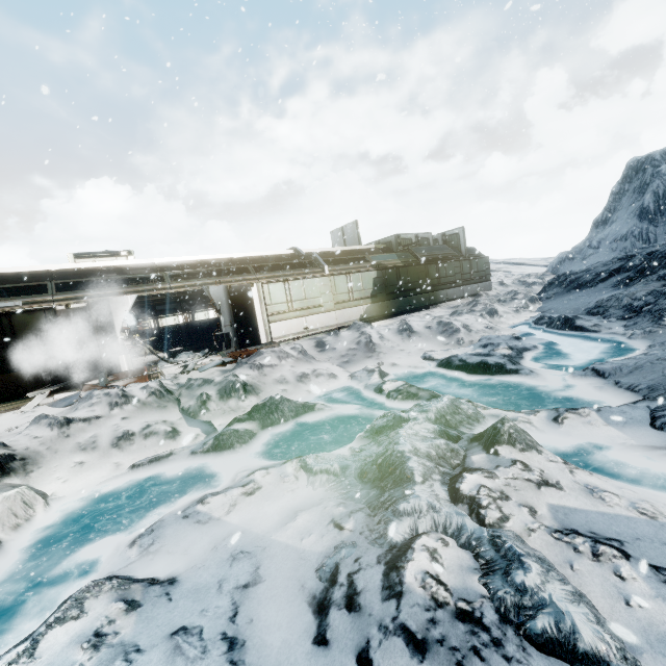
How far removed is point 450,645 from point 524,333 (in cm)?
1367

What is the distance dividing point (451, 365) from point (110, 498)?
877 cm

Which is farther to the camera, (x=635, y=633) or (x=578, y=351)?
(x=578, y=351)

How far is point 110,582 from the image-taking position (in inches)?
131

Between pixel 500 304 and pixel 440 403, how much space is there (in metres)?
15.2

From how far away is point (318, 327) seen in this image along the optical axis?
16.3m

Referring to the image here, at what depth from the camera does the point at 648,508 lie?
3.46 metres

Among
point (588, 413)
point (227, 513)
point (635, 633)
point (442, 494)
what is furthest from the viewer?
point (588, 413)

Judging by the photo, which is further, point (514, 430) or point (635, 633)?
point (514, 430)

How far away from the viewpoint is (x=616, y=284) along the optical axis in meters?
17.4

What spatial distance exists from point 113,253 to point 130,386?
10.3 metres

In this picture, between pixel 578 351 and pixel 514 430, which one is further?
pixel 578 351

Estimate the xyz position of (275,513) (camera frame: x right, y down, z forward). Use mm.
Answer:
(-785, 2455, 4527)

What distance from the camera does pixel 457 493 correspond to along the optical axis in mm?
3766

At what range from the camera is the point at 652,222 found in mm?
28141

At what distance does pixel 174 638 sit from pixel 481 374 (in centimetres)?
826

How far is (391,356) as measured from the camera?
12055 mm

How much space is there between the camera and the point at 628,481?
437cm

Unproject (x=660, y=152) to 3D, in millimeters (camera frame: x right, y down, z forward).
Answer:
(29930, -16511, 30453)

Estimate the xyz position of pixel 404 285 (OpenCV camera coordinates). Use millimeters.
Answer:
(4194, -2786, 19594)

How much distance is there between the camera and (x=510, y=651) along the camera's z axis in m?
2.27

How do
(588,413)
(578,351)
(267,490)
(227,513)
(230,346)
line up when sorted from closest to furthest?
(227,513) < (267,490) < (588,413) < (578,351) < (230,346)

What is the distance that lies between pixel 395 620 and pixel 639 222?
39.1m
